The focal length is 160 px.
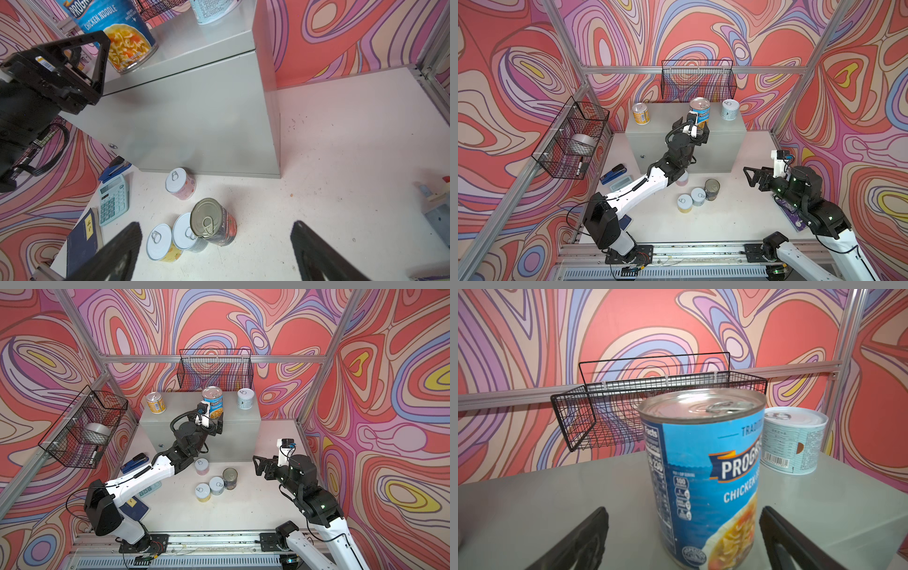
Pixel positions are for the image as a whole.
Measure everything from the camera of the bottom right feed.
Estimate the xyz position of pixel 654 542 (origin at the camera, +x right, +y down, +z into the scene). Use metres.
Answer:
(-0.026, 0.094, 0.136)

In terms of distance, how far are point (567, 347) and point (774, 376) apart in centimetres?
57.1

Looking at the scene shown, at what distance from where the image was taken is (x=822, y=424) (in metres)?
0.178

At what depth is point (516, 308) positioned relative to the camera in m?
0.333

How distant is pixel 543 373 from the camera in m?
0.376

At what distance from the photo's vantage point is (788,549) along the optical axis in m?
0.070

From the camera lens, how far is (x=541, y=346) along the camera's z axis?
0.362 meters

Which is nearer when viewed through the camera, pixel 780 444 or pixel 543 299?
pixel 780 444

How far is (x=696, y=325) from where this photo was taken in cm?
42.5

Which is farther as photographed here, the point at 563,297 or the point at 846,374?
the point at 846,374

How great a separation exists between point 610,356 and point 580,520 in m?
0.363

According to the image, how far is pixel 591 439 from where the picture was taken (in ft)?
1.476

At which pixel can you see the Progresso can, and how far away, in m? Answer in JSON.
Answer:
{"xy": [702, 459], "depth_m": 0.081}

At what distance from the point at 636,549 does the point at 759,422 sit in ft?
0.446

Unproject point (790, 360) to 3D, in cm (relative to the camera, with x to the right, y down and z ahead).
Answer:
(34.4, -20.1, 51.1)

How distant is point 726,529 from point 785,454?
0.464 ft

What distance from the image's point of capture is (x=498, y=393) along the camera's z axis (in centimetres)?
34.0

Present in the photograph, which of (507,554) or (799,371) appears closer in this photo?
(507,554)
